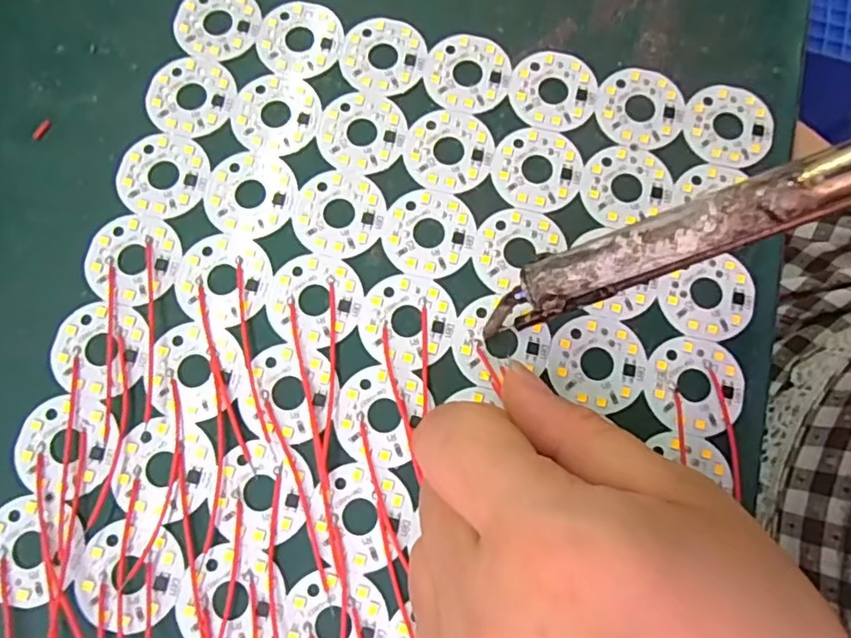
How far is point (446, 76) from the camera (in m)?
0.211
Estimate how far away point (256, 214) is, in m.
0.201
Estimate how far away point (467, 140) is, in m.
0.204
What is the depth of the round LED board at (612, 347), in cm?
19.1
